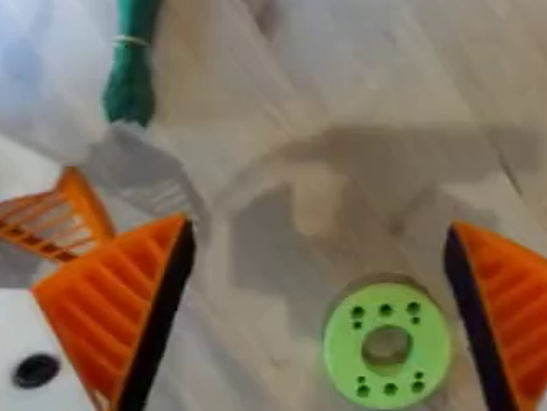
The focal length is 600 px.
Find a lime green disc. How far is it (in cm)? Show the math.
Location: (385, 327)
Opposite edges: (324, 346), (449, 346)
Size in the image = 449 − 324 = 125 px
Real size ≈ 8.6 cm
Distance = focal length × real size / size in the image = 600 × 8.6 / 125 = 41.3 cm
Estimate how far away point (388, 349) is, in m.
0.431
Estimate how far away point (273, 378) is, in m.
0.441
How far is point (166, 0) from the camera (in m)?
0.410
